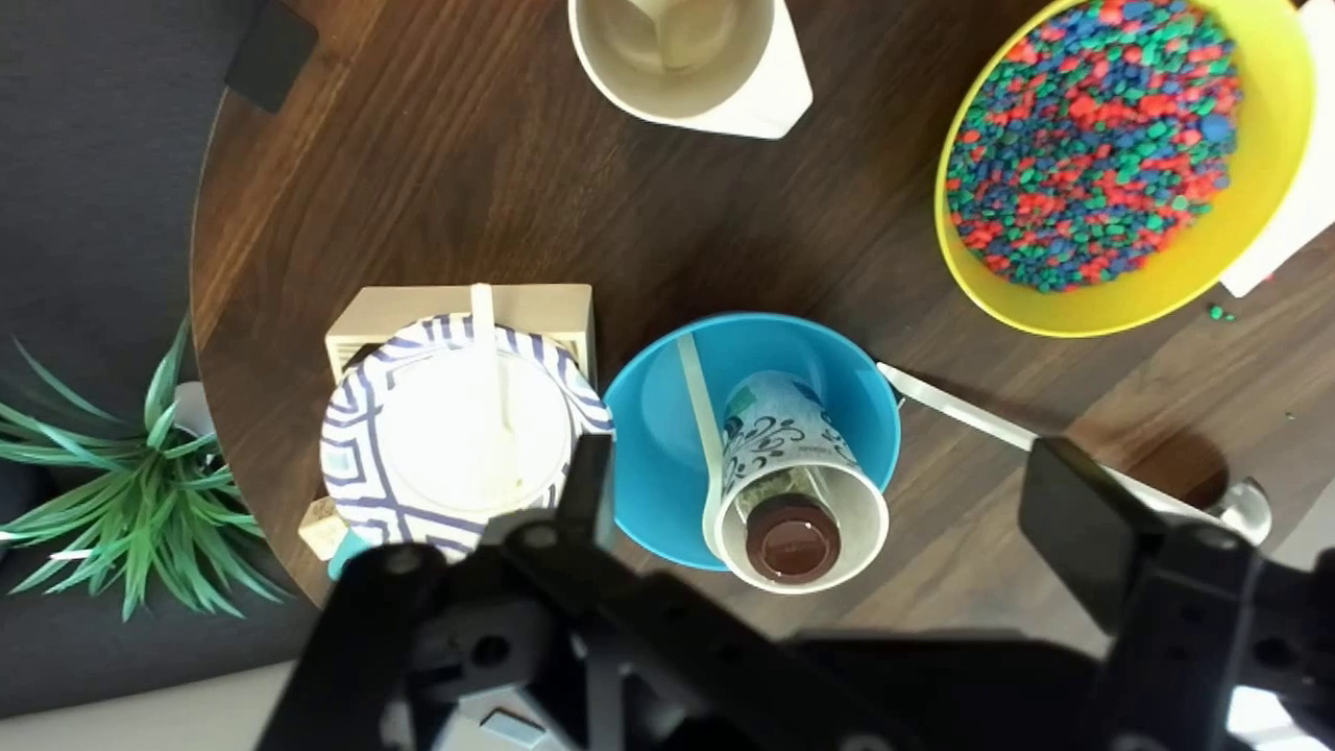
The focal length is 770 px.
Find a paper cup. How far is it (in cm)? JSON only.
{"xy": [780, 434], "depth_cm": 39.8}
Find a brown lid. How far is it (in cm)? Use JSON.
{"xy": [790, 525], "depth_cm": 34.8}
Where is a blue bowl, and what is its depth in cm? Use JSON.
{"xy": [748, 342], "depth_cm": 46.3}
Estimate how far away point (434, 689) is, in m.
0.107
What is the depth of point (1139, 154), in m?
0.385
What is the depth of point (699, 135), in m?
0.406
